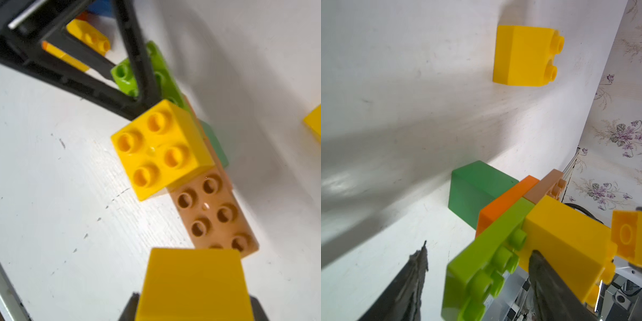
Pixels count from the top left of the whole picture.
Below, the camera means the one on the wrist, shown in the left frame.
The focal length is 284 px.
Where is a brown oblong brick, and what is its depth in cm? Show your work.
Position in the image: (212, 213)
Endpoints: (181, 218), (233, 194)
Apparent size = √((233 - 181)² + (218 - 194)²) = 57 px
Real size ≈ 2.8 cm
Depth = focal length · real size / apparent size = 284 · 2.8 / 57 = 14.0 cm
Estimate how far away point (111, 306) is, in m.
0.233
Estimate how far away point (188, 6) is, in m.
0.223
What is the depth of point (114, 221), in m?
0.235
